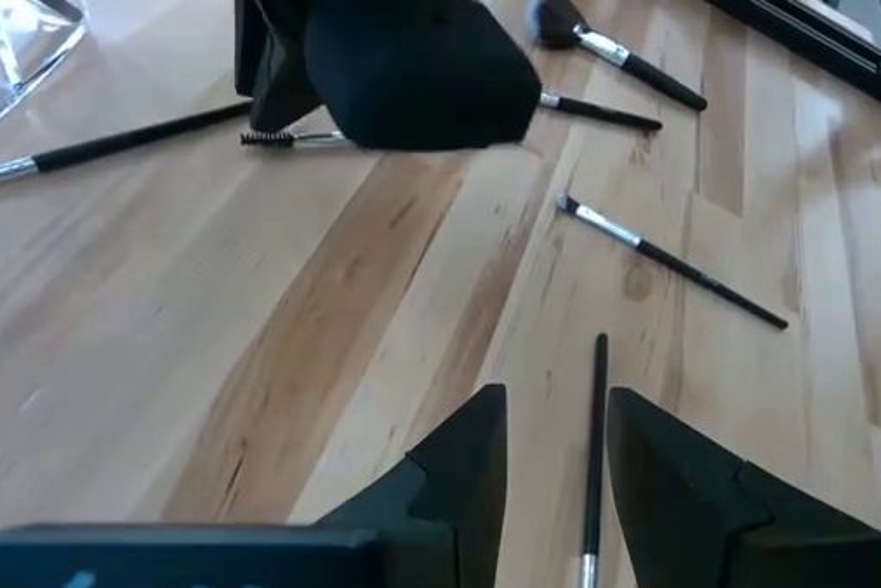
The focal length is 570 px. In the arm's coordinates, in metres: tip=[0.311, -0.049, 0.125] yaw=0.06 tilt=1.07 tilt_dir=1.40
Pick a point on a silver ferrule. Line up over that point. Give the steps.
Silver ferrule: pixel (16, 167)
Where the gripper would land: (417, 570)
Error right in the picture ≈ -0.177 m
Error up in the picture ≈ 0.126 m
Picture right, in the arm's axes = (cos(yaw), sin(yaw)) = (cos(0.06), sin(0.06)) = (0.998, 0.060)
Picture up, in the arm's axes = (-sin(yaw), cos(yaw)) = (-0.060, 0.998)
Move = error right * picture right + error up * picture up = -0.177 * (0.998, 0.060) + 0.126 * (-0.060, 0.998) = (-0.184, 0.115) m
Target = tip + move = (0.311, -0.049) + (-0.184, 0.115) = (0.127, 0.066) m
Distance to move = sqrt((-0.184)^2 + 0.115^2) = 0.217 m
Lined up before moving (within 0.02 m)? 0.217 >= 0.02, so no
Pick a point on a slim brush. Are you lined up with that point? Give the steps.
Slim brush: pixel (98, 148)
Where the gripper would land: (417, 570)
Error right in the picture ≈ -0.157 m
Error up in the picture ≈ 0.146 m
Picture right, in the arm's axes = (cos(yaw), sin(yaw)) = (cos(0.06), sin(0.06)) = (0.998, 0.060)
Picture up, in the arm's axes = (-sin(yaw), cos(yaw)) = (-0.060, 0.998)
Move = error right * picture right + error up * picture up = -0.157 * (0.998, 0.060) + 0.146 * (-0.060, 0.998) = (-0.165, 0.136) m
Target = tip + move = (0.311, -0.049) + (-0.165, 0.136) = (0.146, 0.087) m
Distance to move = sqrt((-0.165)^2 + 0.136^2) = 0.214 m
Lined up (within 0.02 m)? 0.214 >= 0.02, so no
